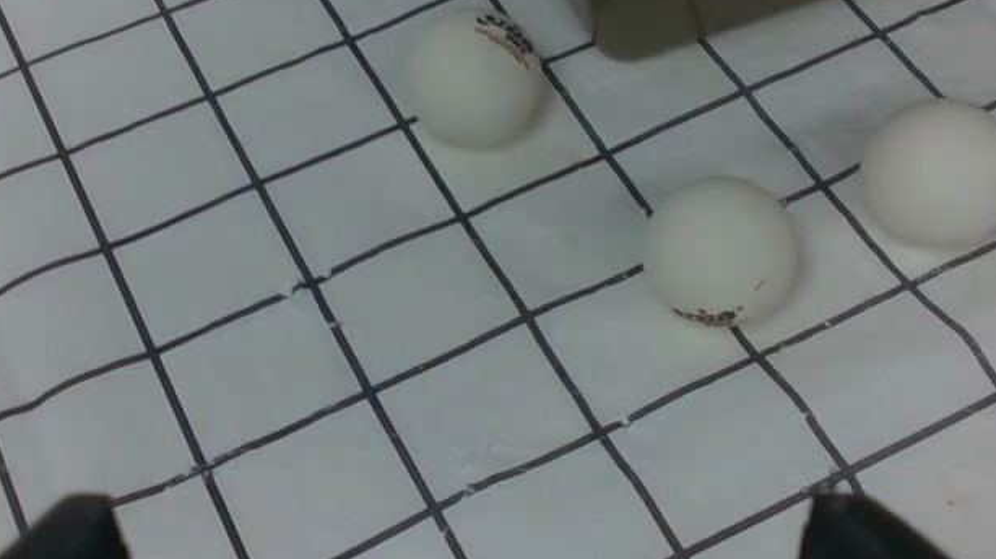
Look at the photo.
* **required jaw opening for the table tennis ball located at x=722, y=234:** 0.040 m
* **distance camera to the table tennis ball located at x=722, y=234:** 0.378 m
